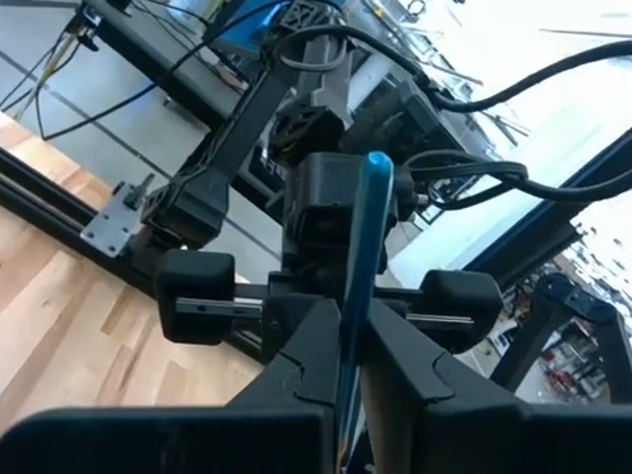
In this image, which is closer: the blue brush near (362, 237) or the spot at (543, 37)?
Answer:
blue brush near (362, 237)
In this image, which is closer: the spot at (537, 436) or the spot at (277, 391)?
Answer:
spot at (537, 436)
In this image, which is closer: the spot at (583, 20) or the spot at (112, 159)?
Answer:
spot at (112, 159)
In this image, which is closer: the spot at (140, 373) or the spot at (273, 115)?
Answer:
spot at (140, 373)
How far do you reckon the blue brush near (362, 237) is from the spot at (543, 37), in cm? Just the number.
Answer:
440.5
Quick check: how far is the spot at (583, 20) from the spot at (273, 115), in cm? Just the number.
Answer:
394.0
